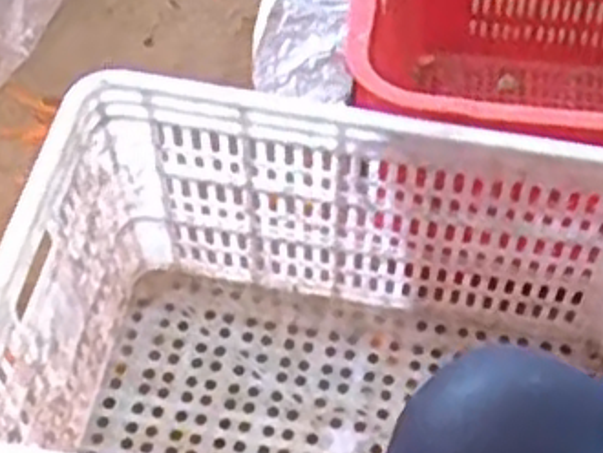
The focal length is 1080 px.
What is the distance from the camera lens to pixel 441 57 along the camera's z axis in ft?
4.545

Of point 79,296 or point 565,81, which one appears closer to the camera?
point 79,296

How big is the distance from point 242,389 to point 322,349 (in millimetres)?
91

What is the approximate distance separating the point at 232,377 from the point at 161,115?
27.9 cm

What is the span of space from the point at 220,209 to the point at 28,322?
0.253 metres

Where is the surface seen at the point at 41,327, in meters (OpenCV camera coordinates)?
(-0.213, 0.084, 0.898)

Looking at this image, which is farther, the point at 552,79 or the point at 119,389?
the point at 552,79

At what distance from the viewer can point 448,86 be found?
137.5 centimetres

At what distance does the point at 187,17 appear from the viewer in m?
1.488

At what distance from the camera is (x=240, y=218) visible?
41.86 inches

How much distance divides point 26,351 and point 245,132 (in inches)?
10.39

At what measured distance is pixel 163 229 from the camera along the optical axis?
3.615ft

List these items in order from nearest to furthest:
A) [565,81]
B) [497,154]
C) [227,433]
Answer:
[497,154], [227,433], [565,81]

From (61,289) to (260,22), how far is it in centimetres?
67.0

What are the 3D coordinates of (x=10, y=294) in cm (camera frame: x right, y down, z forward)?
(-21.8, 5.2, 82.4)

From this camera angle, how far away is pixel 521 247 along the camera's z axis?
1010 mm

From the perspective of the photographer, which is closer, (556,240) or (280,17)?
(556,240)

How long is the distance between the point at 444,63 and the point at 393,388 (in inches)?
19.49

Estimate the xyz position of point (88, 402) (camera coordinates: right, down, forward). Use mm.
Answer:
(-203, 169, 1035)

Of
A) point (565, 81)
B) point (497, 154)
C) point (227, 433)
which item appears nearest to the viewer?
point (497, 154)

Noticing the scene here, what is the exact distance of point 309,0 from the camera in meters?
1.512

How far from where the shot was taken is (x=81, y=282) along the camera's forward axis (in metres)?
0.981

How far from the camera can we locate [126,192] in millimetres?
1054
